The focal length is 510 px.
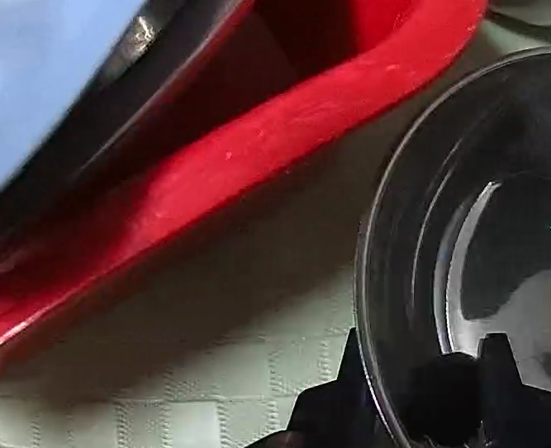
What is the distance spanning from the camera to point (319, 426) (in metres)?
0.092

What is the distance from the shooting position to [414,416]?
11.0 cm

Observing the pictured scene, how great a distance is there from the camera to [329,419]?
0.093 m

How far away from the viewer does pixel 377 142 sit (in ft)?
0.602

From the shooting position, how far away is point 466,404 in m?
0.106

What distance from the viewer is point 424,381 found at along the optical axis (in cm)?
11.0
